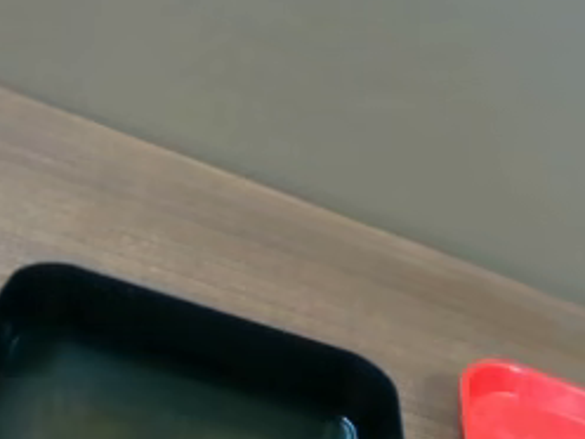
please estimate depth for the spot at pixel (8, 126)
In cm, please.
57.1
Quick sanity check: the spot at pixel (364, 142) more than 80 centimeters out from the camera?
no
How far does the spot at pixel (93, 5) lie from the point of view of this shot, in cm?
59.5
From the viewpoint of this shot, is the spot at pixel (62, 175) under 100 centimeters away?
yes
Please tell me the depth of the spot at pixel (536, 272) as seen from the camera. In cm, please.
65.1
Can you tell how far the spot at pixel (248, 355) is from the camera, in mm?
372
